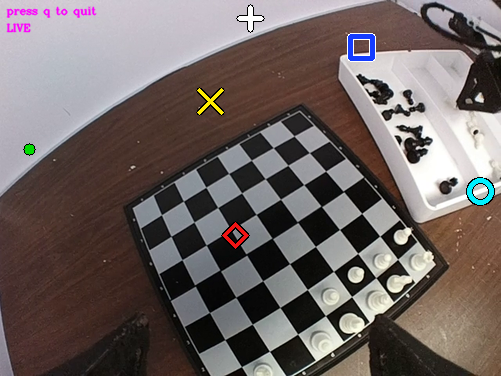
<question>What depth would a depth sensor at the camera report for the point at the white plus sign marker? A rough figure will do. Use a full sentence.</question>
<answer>The point at the white plus sign marker is at a depth of 46 centimetres.</answer>
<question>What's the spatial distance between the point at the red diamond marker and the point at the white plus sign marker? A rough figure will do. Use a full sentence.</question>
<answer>The Euclidean distance from the point at the red diamond marker to the point at the white plus sign marker measures 45 centimetres.</answer>
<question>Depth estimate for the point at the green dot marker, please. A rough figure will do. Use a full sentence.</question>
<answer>The point at the green dot marker is at a depth of 41 centimetres.</answer>
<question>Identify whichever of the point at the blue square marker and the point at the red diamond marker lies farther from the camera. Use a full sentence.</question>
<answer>Of the point at the blue square marker and the point at the red diamond marker, the more remote from the camera is the point at the blue square marker.</answer>
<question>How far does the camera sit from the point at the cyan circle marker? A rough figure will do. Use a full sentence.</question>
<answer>In this image, the depth of the point at the cyan circle marker is roughly 23 centimetres.</answer>
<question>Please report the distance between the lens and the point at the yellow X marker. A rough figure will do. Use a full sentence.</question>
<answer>The point at the yellow X marker lies at roughly 40 centimetres from the camera.</answer>
